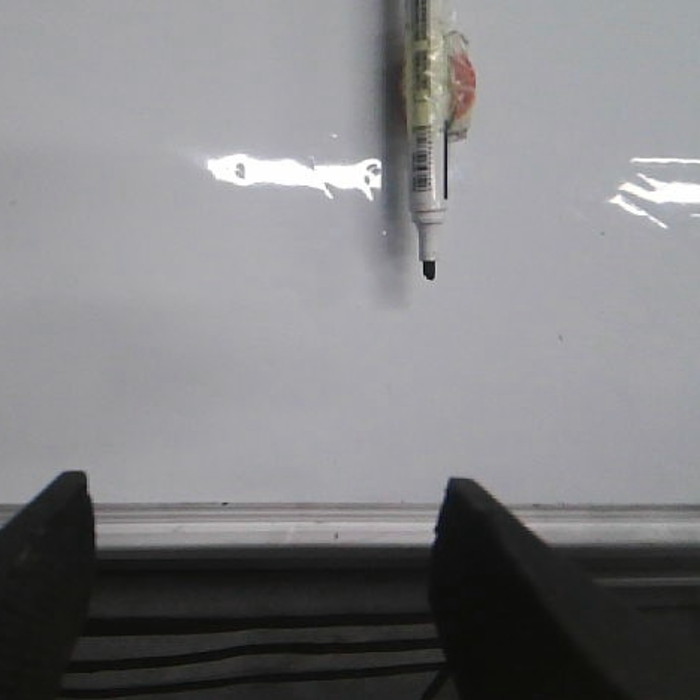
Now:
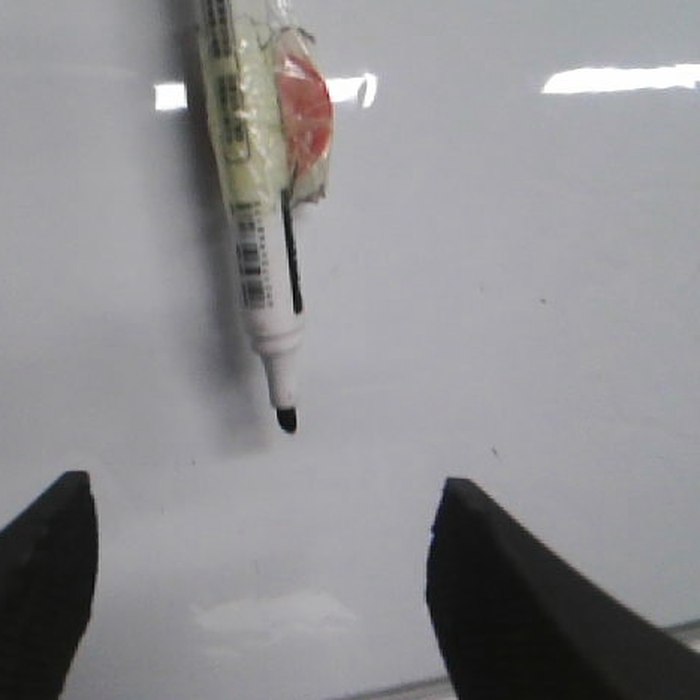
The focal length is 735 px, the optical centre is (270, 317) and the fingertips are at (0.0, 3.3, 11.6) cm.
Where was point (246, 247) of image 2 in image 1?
[419, 153]
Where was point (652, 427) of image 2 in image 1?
[678, 337]
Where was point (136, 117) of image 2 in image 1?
[354, 81]
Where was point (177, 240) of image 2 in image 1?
[367, 158]
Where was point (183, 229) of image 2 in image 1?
[372, 152]
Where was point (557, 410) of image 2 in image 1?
[609, 314]
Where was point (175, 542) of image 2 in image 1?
[337, 357]
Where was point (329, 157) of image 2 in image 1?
[470, 118]
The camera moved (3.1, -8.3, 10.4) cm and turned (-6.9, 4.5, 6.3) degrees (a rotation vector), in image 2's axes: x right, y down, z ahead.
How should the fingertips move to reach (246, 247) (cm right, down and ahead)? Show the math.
In image 1: (419, 153)
Lens distortion: small
Without the rotation = (419, 153) rotated by (6.9, -4.5, -6.3) degrees = (340, 47)
Parallax in y = 47 - 247 = -200 px
Pixels from centre = 47 - 317 = -270 px
Depth = (focal length × move down - pixels from centre × move ahead) / parallax = (735 × (-8.3) - (-270) × 10.4) / (-200) = (-6100.5 - (-2808)) / (-200) = -3292.5 / (-200) = 16.5 cm
Right of the camera = (x - centre x) × depth / focal length = (246 - 270) × 16.5 / 735 = -0.5 cm
Down from the camera = (y - centre y) × depth / focal length = (247 - 317) × 16.5 / 735 = -1.6 cm
Offset = (right, down, depth) - fingertips = (-0.5, -1.6, 16.5) - (0.0, 3.3, 11.6) = (-0.5, -4.9, 4.9) cm
Would the fingertips close on that exact spot? no
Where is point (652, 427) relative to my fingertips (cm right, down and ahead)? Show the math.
In image 1: (678, 337)
Lens distortion: small
Without the rotation = (678, 337) rotated by (6.9, -4.5, -6.3) degrees = (603, 209)
Parallax in y = 209 - 427 = -218 px
Pixels from centre = 209 - 317 = -108 px
Depth = (focal length × move down - pixels from centre × move ahead) / parallax = (735 × (-8.3) - (-108) × 10.4) / (-218) = (-6100.5 - (-1123.2)) / (-218) = -4977.3 / (-218) = 22.8 cm
Right of the camera ≈ 11.7 cm
Down from the camera ≈ 3.4 cm
Offset = (right, down, depth) - fingertips = (11.7, 3.4, 22.8) - (0.0, 3.3, 11.6) = (11.7, 0.1, 11.2) cm
Would the fingertips close on that exact spot? no
